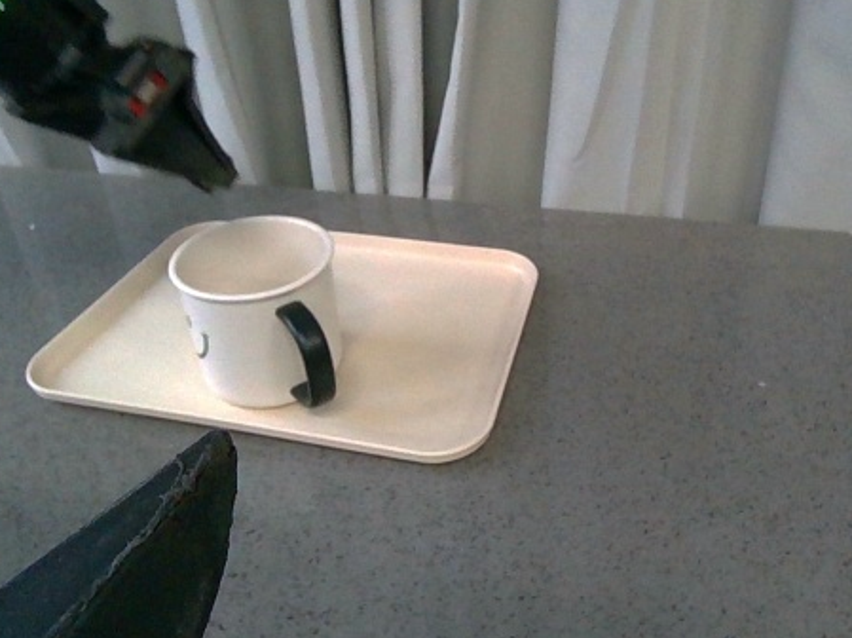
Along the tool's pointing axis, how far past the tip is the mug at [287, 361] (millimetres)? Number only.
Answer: 288
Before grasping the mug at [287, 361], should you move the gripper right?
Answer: no
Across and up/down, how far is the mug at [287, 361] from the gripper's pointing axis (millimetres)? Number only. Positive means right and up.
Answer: (-128, -192)
